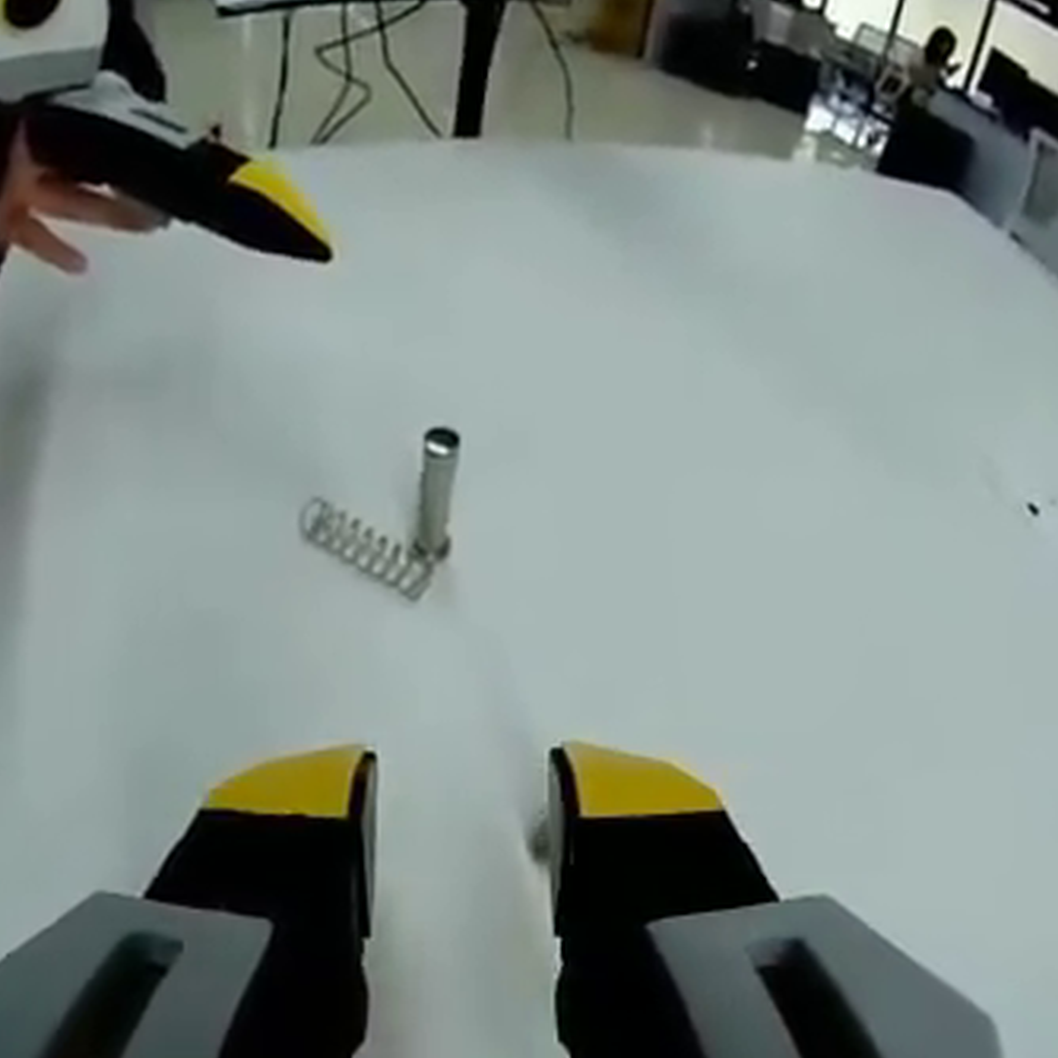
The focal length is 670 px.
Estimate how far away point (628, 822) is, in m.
0.08
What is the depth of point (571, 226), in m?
0.45
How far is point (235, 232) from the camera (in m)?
0.22
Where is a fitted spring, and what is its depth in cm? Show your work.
Location: (331, 527)
Edges: (301, 511), (428, 584)
Apparent span = sqrt((428 - 301)^2 + (584 - 511)^2) = 146 px
Physical span ≈ 5.6 cm
Distance from the camera = focal length * physical span / apparent span = 670 * 5.6 / 146 = 25.7 cm
